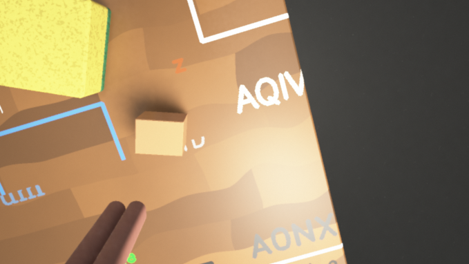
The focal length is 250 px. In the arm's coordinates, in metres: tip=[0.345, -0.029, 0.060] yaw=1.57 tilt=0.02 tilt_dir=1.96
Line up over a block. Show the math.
Block: at (161, 133)
Spot straight below the gripper: (165, 143)
Gap right in the picture ≈ -0.003 m
Gap up in the picture ≈ 0.008 m
Picture right, in the arm's axes = (cos(yaw), sin(yaw)) = (cos(1.57), sin(1.57)) = (0.001, 1.000)
Picture up, in the arm's axes = (-sin(yaw), cos(yaw)) = (-1.000, 0.001)
Move = gap right × picture right + gap up × picture up = -0.003 × (0.001, 1.000) + 0.008 × (-1.000, 0.001) = (-0.008, -0.003) m
Target = tip + move = (0.345, -0.029) + (-0.008, -0.003) = (0.337, -0.032) m
Length of the move = √((-0.008)² + (-0.003)²) = 0.009 m
Lined up before the move (within 0.02 m)? 0.009 < 0.02, so yes
